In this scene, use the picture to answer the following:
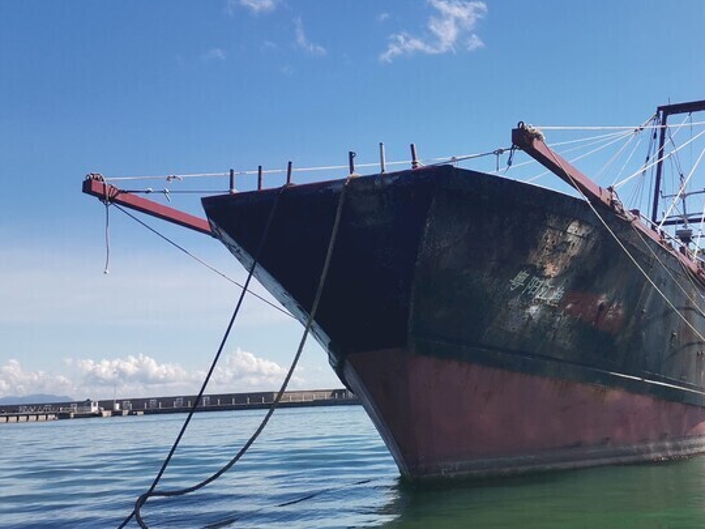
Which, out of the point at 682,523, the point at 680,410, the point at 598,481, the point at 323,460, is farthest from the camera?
the point at 323,460

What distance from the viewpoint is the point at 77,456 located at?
29.6m

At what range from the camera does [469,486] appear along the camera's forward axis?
1281 cm

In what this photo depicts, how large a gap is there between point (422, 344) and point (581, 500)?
3363mm

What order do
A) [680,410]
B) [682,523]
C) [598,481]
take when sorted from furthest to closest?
[680,410] → [598,481] → [682,523]

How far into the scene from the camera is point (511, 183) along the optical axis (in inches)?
479

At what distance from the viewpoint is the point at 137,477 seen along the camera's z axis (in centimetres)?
2022

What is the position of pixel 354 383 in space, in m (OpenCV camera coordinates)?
(0.08, 2.15, 14.37)

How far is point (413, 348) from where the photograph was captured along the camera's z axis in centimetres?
1240

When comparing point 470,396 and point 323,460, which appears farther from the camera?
point 323,460

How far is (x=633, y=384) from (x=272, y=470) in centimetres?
963

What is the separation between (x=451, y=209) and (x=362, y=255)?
1.63 meters

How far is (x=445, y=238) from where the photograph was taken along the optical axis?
1205cm

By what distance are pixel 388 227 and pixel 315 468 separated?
10152mm

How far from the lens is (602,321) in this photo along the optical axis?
545 inches

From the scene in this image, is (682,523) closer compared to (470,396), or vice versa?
(682,523)

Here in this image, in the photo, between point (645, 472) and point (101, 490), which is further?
point (101, 490)

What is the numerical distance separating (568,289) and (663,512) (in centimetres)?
439

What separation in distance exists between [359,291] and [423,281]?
3.79ft

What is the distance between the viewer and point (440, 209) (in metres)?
11.9

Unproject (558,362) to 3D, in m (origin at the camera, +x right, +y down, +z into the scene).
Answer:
(3.63, 1.74, 13.42)

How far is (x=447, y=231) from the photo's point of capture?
39.5 ft

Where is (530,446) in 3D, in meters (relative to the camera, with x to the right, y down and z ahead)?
(3.09, 3.15, 13.31)
